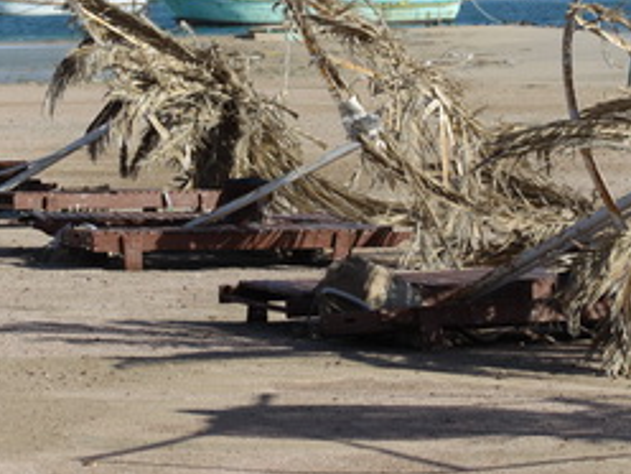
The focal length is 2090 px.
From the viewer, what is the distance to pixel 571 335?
34.4 feet

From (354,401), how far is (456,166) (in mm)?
4245

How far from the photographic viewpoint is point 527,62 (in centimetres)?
4549

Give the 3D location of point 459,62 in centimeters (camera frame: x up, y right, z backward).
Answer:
(116, 96, -1385)

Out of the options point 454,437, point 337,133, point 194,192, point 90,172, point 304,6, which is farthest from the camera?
point 337,133

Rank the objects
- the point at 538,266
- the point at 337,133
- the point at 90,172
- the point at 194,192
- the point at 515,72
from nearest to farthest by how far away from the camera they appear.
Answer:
the point at 538,266
the point at 194,192
the point at 90,172
the point at 337,133
the point at 515,72

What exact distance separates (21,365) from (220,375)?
1.00m

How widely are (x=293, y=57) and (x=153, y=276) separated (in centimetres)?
3216

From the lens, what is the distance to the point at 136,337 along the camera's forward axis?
420 inches

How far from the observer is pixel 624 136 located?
32.1 feet

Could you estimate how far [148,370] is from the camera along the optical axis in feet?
31.6

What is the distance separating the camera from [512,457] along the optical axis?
779 cm

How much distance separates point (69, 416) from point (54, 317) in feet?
9.72

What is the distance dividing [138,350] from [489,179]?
10.8ft

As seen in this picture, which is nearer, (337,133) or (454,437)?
(454,437)

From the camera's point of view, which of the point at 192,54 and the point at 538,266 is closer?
the point at 538,266

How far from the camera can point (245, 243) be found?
13.6 m

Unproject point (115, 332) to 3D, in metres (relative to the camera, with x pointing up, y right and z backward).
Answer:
(-0.49, -1.03, -10.84)

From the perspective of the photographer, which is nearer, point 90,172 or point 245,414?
point 245,414

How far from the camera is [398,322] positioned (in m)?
10.3

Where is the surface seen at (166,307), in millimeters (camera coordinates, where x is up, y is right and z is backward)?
(-399, -851, -11952)

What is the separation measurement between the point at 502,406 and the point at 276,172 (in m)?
7.03

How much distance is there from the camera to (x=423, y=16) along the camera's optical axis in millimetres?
75720
